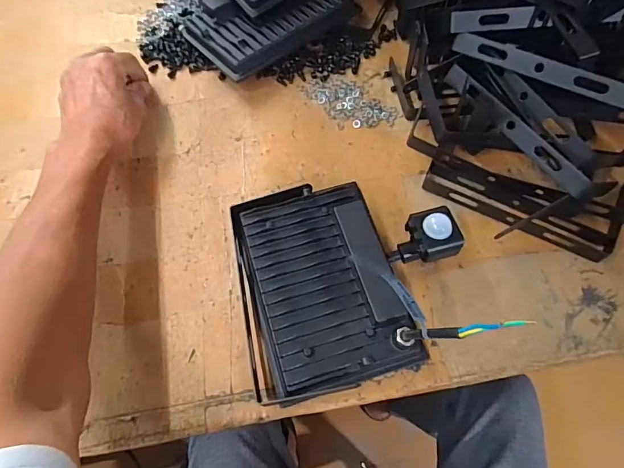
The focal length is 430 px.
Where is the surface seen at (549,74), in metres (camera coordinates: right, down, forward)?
(0.223, -0.149, 0.400)

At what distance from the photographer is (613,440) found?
1.091 metres

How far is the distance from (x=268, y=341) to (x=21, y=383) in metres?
0.172

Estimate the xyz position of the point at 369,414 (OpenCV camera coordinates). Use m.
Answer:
(0.139, 0.437, 1.034)

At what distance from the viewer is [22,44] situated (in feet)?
1.730

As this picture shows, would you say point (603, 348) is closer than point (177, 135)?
Yes

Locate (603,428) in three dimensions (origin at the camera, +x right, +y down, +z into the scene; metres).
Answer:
(0.759, 0.506, 1.109)

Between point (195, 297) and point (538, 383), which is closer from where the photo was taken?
point (195, 297)

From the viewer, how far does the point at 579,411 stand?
1.138m

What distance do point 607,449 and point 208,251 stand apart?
1.216m

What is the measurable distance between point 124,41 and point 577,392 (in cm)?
131.4

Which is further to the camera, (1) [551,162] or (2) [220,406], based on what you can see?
(1) [551,162]

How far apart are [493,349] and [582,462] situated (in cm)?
103.2

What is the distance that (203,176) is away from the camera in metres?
0.446

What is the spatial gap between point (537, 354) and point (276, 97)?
1.214ft

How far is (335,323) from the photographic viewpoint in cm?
35.6

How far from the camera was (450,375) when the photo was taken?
0.356m

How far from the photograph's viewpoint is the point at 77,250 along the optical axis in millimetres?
315

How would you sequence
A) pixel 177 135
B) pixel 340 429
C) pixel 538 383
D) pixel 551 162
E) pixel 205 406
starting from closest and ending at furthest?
pixel 205 406, pixel 551 162, pixel 177 135, pixel 340 429, pixel 538 383

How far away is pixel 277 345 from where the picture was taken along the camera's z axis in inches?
13.64

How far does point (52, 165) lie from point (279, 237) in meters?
0.203

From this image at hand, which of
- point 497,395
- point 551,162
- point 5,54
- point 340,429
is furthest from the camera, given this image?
point 340,429

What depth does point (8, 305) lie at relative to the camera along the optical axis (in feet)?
0.861
